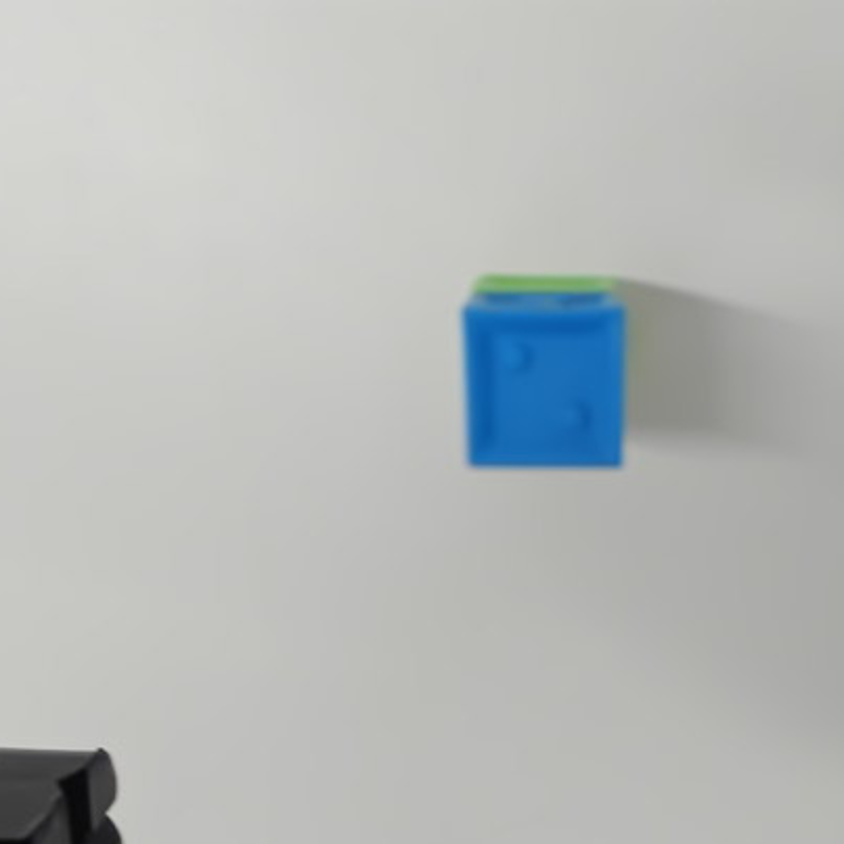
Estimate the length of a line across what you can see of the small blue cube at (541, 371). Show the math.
Real size ~ 5.1 cm
Edge pixels: (468, 371), (623, 371)
Apparent size = 623 - 468 = 155 px
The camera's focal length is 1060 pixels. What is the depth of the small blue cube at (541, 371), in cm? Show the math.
Distance from the camera = focal length * real size / apparent size = 1060 * 5.1 / 155 = 34.9 cm
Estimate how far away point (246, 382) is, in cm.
44.9
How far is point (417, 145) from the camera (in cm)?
42.3
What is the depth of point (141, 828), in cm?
50.8
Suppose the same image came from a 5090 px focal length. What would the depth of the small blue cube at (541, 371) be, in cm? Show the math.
Distance from the camera = focal length * real size / apparent size = 5090 * 5.1 / 155 = 167.5 cm
